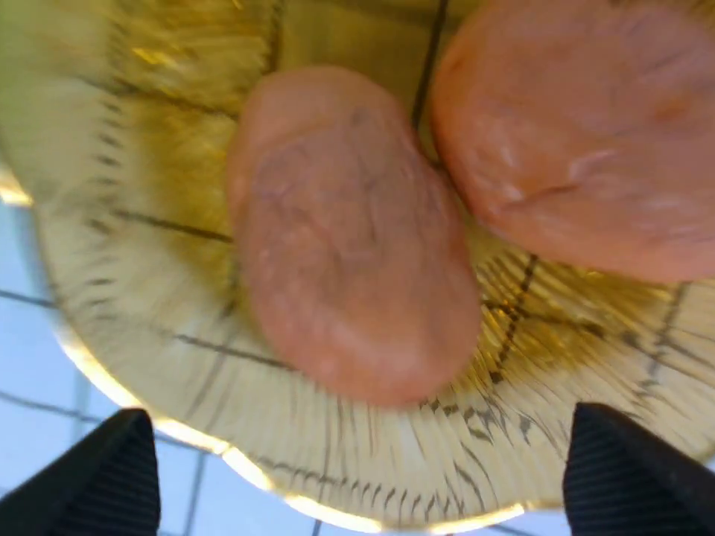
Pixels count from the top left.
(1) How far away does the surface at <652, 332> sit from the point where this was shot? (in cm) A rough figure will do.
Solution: 22 cm
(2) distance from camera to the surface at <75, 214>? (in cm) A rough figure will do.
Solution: 21 cm
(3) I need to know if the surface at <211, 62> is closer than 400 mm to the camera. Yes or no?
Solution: yes
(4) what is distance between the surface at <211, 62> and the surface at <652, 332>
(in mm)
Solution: 162 mm
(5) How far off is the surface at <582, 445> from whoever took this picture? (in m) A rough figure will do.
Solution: 0.11 m
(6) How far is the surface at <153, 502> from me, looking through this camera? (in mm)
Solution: 116 mm
